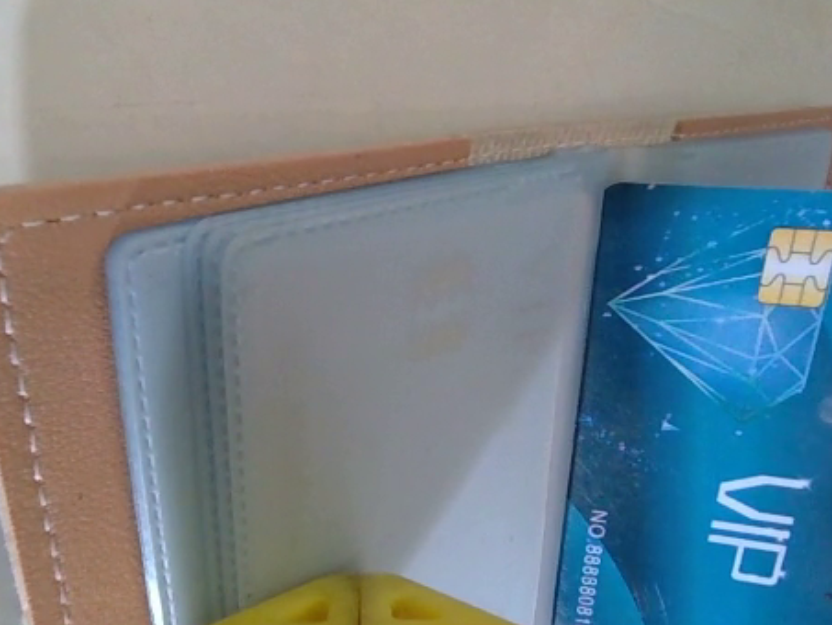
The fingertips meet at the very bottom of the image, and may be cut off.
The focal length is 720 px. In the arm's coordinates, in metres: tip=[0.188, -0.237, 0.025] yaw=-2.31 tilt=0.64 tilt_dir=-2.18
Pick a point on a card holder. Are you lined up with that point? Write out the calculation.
Card holder: pixel (17, 454)
Where the gripper would land if lowered vertically: (318, 572)
Offset right in the picture ≈ -0.035 m
Offset up in the picture ≈ 0.033 m
Picture right, in the arm's axes = (cos(yaw), sin(yaw)) = (cos(-2.31), sin(-2.31)) = (-0.674, -0.739)
Picture up, in the arm's axes = (-sin(yaw), cos(yaw)) = (0.739, -0.674)
Move = offset right × picture right + offset up × picture up = -0.035 × (-0.674, -0.739) + 0.033 × (0.739, -0.674) = (0.048, 0.004) m
New position = tip + move = (0.188, -0.237) + (0.048, 0.004) = (0.236, -0.233) m
Distance to move = √(0.048² + 0.004²) = 0.048 m
Lined up (within 0.02 m)? 0.048 ≥ 0.02, so no
